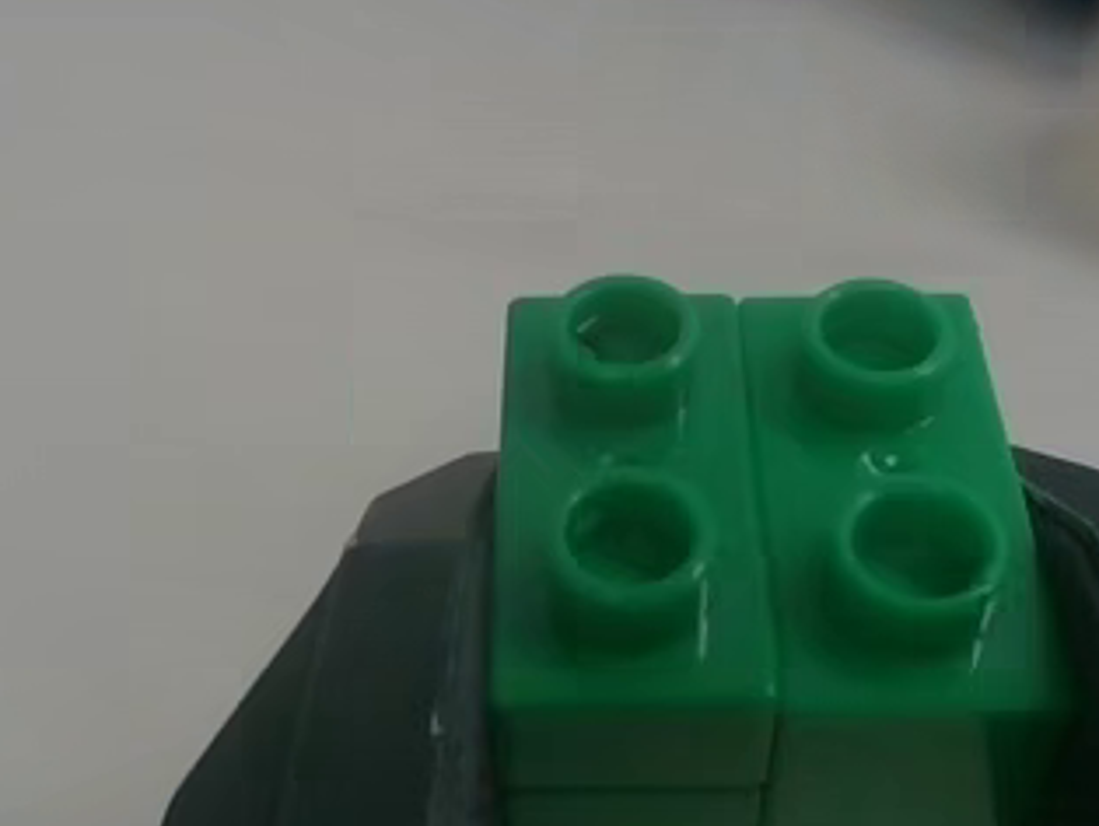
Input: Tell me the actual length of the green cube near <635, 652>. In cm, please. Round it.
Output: Approx. 3 centimeters
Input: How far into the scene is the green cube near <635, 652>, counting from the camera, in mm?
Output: Approx. 74 millimeters
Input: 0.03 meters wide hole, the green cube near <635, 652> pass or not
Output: Yes
